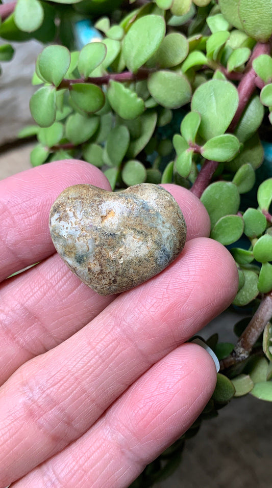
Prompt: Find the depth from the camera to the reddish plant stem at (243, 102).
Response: 17.7 cm.

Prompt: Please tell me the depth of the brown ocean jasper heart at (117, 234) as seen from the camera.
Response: 16.2 cm.

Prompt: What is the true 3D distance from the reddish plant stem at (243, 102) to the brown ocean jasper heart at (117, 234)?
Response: 5.2 cm.

